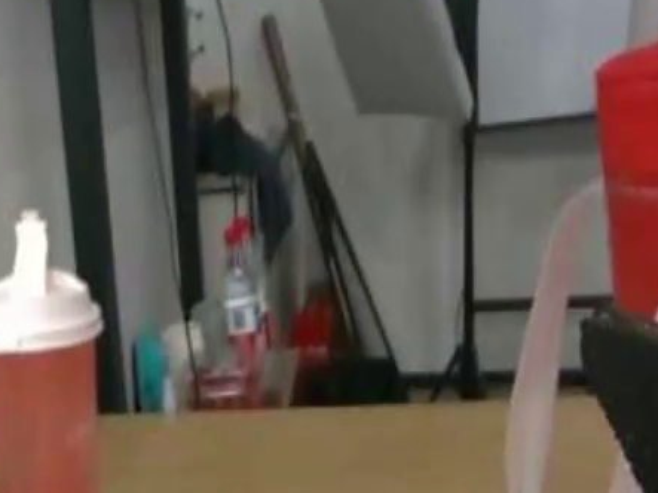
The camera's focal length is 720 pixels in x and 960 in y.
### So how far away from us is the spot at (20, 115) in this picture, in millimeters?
roughly 871 millimeters

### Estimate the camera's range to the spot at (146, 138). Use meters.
roughly 1.251 meters

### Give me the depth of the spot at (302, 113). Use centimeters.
roughly 285.8 centimeters

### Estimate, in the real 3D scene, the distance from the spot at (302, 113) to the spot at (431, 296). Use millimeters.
roughly 743 millimeters

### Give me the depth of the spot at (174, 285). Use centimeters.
roughly 139.8 centimeters

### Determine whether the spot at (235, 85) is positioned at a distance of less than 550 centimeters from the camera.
yes

